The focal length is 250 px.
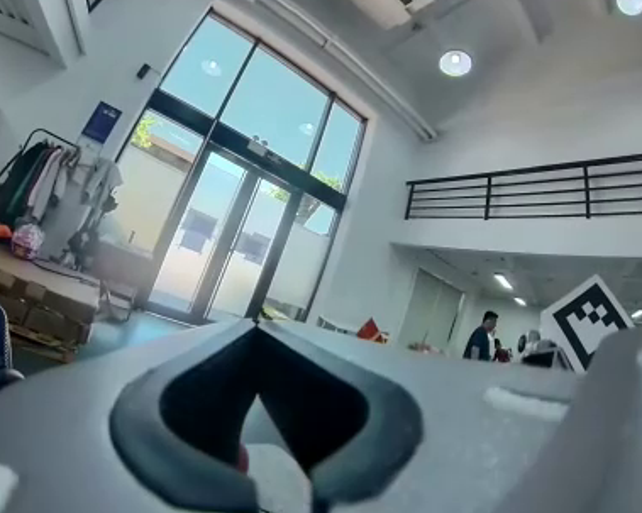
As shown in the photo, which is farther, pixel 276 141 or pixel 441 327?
pixel 441 327

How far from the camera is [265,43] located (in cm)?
301.0

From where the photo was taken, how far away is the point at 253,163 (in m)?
3.241

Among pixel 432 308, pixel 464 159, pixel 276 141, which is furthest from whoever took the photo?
pixel 432 308

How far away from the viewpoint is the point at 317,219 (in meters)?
4.107

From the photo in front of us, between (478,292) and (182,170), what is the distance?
8.025 meters

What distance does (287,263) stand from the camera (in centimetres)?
386.4

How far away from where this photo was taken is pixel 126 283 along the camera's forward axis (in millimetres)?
2195

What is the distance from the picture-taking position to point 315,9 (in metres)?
2.981

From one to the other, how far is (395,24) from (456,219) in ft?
10.118

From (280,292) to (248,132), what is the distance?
2376 millimetres

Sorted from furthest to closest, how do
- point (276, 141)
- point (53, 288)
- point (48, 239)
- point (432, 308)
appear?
point (432, 308) → point (276, 141) → point (48, 239) → point (53, 288)

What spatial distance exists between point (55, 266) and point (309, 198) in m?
3.368

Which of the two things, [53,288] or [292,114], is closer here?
[53,288]

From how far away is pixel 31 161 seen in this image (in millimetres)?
1178

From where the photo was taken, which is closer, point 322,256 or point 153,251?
point 153,251

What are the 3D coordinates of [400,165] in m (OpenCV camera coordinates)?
(1.580, -1.678, 4.782)

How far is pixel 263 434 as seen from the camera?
1460 mm

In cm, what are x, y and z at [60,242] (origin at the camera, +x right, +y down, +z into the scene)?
(-237.9, 1.5, 163.3)

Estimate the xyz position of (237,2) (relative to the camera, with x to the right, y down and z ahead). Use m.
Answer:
(-0.976, -3.590, 2.391)

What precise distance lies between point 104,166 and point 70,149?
38.7 cm

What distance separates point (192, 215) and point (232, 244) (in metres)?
0.679

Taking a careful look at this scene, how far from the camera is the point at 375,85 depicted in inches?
149.09
